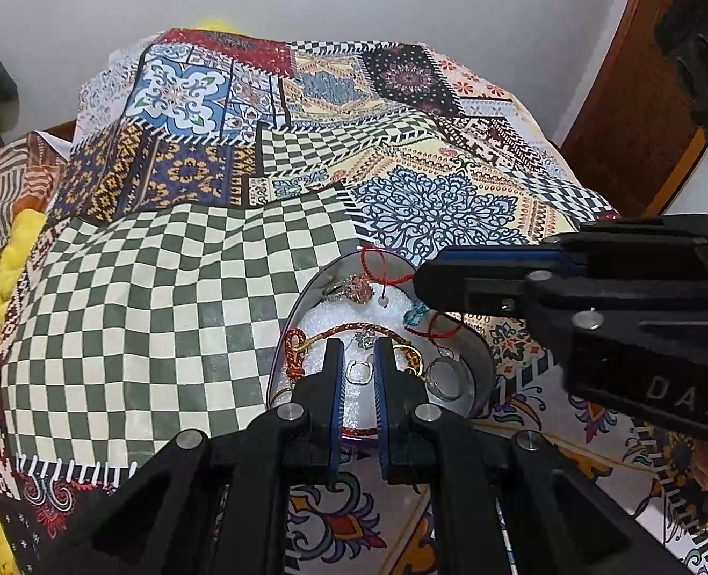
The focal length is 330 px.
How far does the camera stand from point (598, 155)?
144.2 cm

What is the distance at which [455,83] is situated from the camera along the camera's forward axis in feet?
1.706

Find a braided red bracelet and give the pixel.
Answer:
(354, 329)

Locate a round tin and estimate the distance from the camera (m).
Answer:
(478, 364), 0.143 m

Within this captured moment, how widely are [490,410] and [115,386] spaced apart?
19.1cm

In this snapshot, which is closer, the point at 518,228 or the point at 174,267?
the point at 174,267

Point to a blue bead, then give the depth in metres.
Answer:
(416, 315), 0.162 metres

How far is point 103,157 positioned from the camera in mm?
244

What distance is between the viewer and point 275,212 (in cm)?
23.2

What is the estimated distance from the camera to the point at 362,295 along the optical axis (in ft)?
0.542

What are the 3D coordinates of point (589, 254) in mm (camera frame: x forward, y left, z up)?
(100, -87, 11)

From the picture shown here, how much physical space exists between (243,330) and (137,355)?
0.199 feet

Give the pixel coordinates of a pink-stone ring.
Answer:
(359,288)

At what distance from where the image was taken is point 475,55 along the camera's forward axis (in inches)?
47.20

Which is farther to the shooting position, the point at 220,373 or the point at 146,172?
the point at 146,172

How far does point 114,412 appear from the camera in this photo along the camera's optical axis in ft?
0.409

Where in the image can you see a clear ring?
(443,377)

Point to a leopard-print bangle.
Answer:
(416, 359)

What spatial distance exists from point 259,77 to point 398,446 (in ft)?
1.664

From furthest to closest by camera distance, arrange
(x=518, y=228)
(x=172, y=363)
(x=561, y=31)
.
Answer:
(x=561, y=31) > (x=518, y=228) > (x=172, y=363)

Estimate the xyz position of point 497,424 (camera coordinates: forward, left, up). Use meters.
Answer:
(0.142, -0.070, -0.069)

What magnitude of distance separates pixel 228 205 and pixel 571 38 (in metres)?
2.058

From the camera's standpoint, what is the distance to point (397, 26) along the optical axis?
1.020 metres
